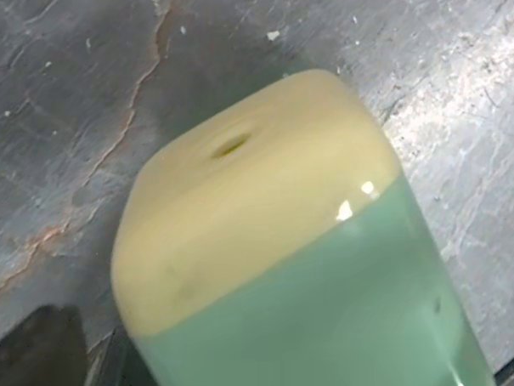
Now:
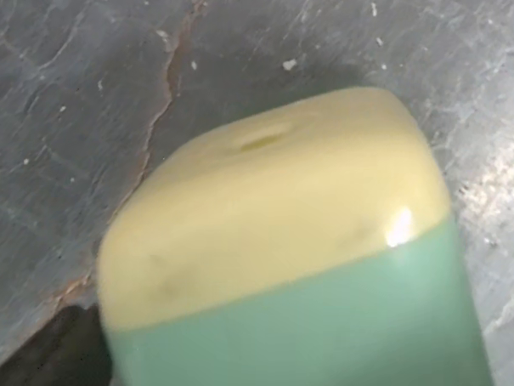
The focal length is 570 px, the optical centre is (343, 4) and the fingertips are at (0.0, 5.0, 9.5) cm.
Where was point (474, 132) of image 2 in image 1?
[429, 104]
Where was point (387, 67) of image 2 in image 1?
[360, 43]
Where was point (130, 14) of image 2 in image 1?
out of view
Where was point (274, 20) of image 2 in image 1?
out of view
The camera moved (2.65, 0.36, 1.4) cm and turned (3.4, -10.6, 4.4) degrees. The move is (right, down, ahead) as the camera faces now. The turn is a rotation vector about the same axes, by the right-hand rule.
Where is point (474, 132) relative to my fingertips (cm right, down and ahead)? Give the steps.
Same point in image 1: (429, 104)
Lens distortion: small
With the camera's turn undone = (429, 104) rotated by (-3.4, 10.6, -4.4) degrees = (552, 134)
Disparity in x = 552 - 474 = 78 px
Pixels from centre = 552 - 343 = 209 px
Depth = (focal length × move right - pixels from centre × move ahead) / disparity = (570 × 2.65 - 209 × 1.4) / 78 = (1510.5 - 292.6) / 78 = 1217.9 / 78 = 15.6 cm
Right of the camera ≈ 3.6 cm
Down from the camera ≈ 3.3 cm
Offset = (right, down, depth) - fingertips = (3.6, 3.3, 15.6) - (0.0, 5.0, 9.5) = (3.6, -1.7, 6.1) cm
Between the fingers? no
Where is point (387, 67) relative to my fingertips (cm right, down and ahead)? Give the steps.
Same point in image 1: (360, 43)
Lens distortion: small
With the camera's turn undone = (360, 43) rotated by (-3.4, 10.6, -4.4) degrees = (472, 73)
Disparity in x = 472 - 387 = 85 px
Pixels from centre = 472 - 343 = 129 px
Depth = (focal length × move right - pixels from centre × move ahead) / disparity = (570 × 2.65 - 129 × 1.4) / 85 = (1510.5 - 180.6) / 85 = 1329.9 / 85 = 15.6 cm
Right of the camera = (x - centre x) × depth / focal length = (387 - 343) × 15.6 / 570 = 1.2 cm
Down from the camera = (y - centre y) × depth / focal length = (67 - 4) × 15.6 / 570 = 1.7 cm
Offset = (right, down, depth) - fingertips = (1.2, 1.7, 15.6) - (0.0, 5.0, 9.5) = (1.2, -3.3, 6.1) cm
Between the fingers? no
